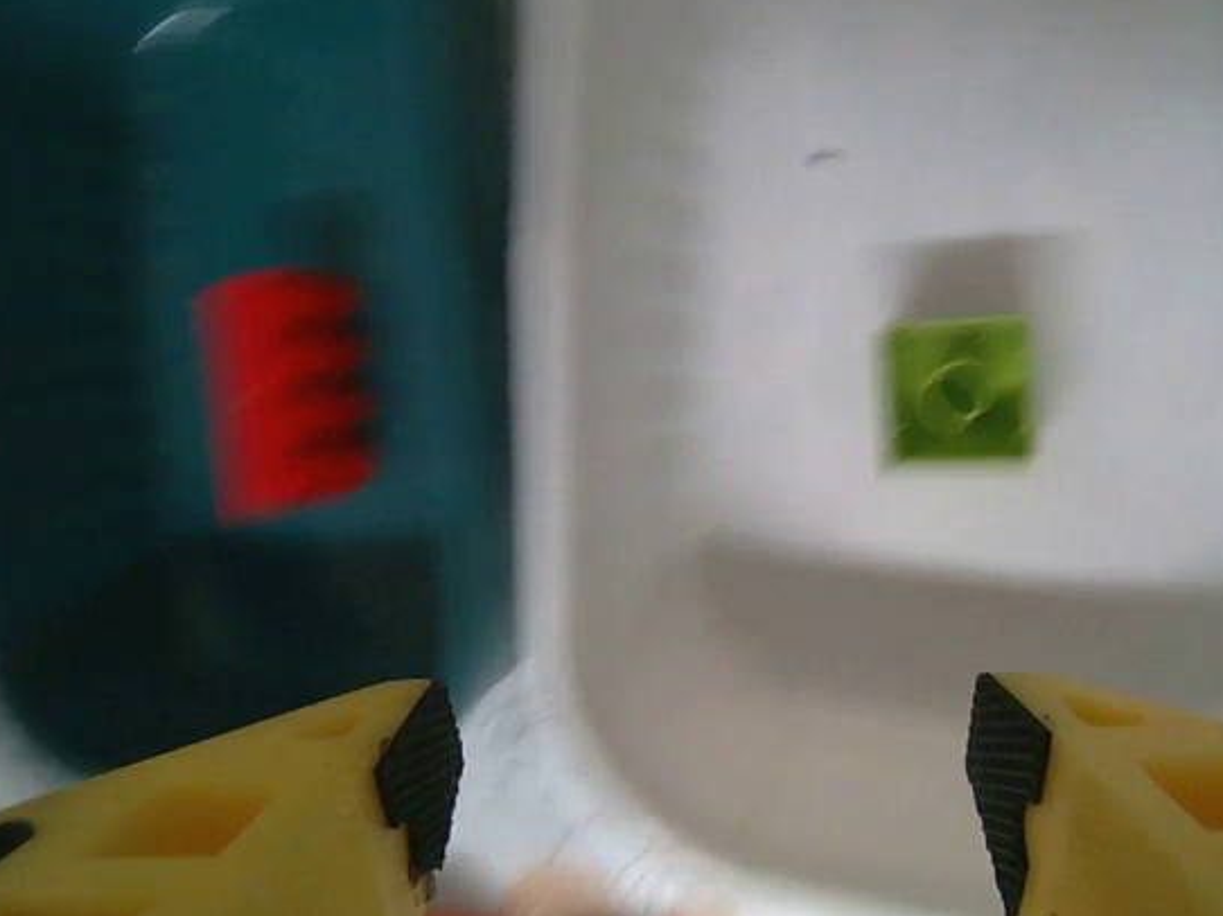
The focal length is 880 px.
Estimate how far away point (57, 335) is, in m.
0.26
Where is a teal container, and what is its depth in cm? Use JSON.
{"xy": [111, 113], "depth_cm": 27.6}
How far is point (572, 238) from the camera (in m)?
0.18
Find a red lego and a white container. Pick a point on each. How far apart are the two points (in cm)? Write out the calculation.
Red lego: pixel (287, 391), depth: about 24.5 cm
White container: pixel (551, 294), depth: about 18.0 cm
Offset across the image: about 8.7 cm
Depth offset = 24.5 - 18.0 = 6.5 cm
Total distance = sqrt(offset across the image^2 + depth offset^2) = sqrt(8.7^2 + 6.5^2) = 10.9 cm
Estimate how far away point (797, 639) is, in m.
0.23
